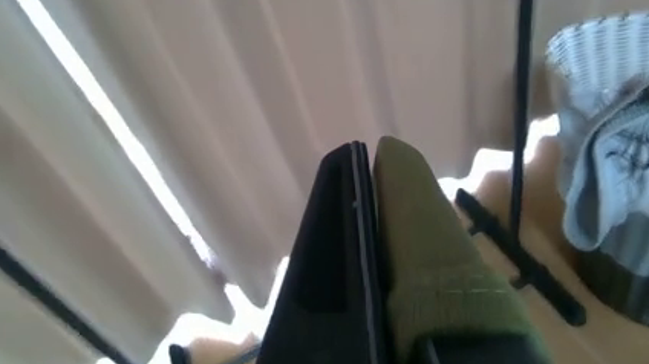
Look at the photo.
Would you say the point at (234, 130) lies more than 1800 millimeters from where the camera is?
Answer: no
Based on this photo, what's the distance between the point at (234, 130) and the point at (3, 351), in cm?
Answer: 58.8 centimeters
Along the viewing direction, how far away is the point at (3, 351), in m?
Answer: 0.906 meters
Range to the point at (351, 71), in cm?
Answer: 85.0 centimeters
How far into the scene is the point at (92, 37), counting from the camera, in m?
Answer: 0.613 meters
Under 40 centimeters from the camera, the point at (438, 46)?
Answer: no
